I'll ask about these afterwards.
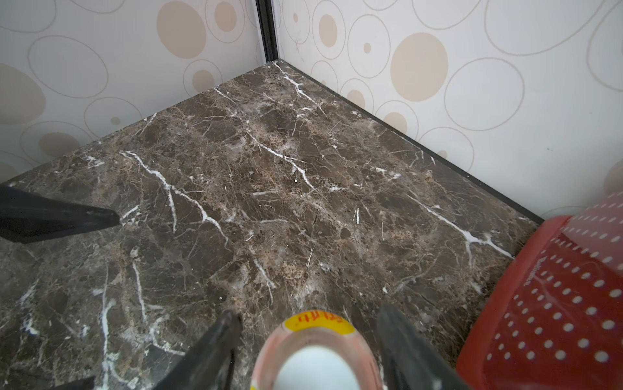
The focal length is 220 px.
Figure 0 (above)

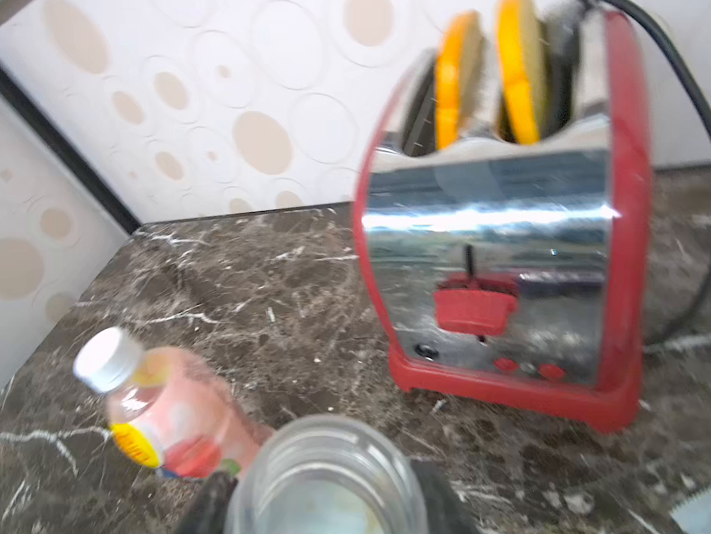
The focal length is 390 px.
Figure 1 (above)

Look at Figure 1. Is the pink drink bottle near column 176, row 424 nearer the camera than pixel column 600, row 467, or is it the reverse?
The pink drink bottle near column 176, row 424
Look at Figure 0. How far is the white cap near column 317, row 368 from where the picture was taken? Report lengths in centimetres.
~7.1 cm
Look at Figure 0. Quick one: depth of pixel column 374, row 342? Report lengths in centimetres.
~24.8 cm
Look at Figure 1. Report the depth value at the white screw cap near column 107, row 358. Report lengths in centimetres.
~20.4 cm
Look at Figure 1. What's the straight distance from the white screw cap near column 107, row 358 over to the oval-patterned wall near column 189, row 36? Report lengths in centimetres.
~46.9 cm
